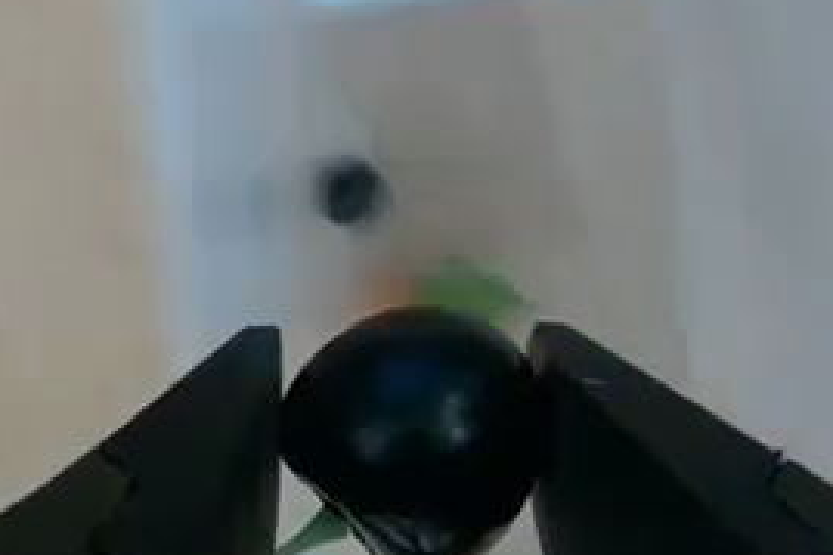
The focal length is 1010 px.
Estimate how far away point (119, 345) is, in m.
0.235
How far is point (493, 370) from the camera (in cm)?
9.0
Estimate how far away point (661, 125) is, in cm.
22.5
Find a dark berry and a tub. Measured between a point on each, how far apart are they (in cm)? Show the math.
Dark berry: pixel (407, 432), depth ~ 8.6 cm
Tub: pixel (602, 38), depth ~ 22.5 cm
Gap in the image plane ~ 8.1 cm
Depth gap = 22.5 - 8.6 = 13.9 cm
Straight-line distance = sqrt(gap in the image plane**2 + depth gap**2) = sqrt(8.1**2 + 13.9**2) = 16.1 cm
